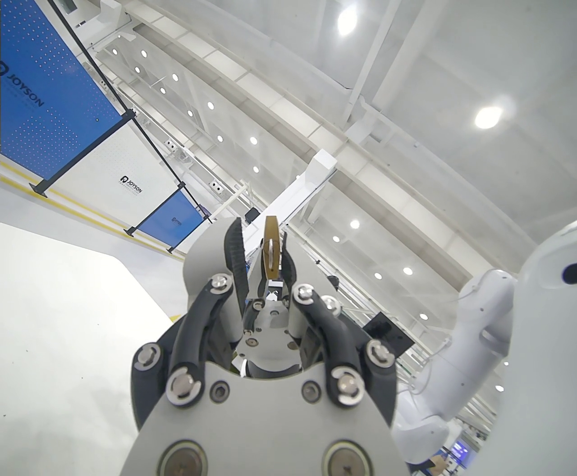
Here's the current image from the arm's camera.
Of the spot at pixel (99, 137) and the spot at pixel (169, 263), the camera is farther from the spot at pixel (169, 263).
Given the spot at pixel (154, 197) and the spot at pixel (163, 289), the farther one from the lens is the spot at pixel (154, 197).
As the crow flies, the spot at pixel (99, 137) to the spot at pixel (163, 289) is 1.7 meters.
